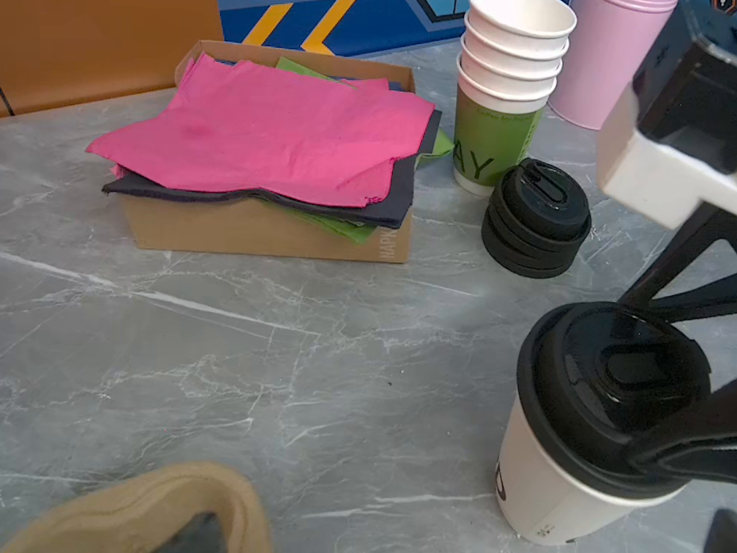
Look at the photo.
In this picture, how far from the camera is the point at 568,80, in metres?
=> It's roughly 0.541m from the lens.
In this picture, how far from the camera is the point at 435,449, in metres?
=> It's roughly 0.318m from the lens.
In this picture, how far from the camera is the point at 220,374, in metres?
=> It's roughly 0.351m from the lens.
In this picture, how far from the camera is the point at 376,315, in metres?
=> It's roughly 0.381m from the lens.
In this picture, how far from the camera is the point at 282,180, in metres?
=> It's roughly 0.406m from the lens.
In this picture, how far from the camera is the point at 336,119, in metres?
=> It's roughly 0.450m from the lens.
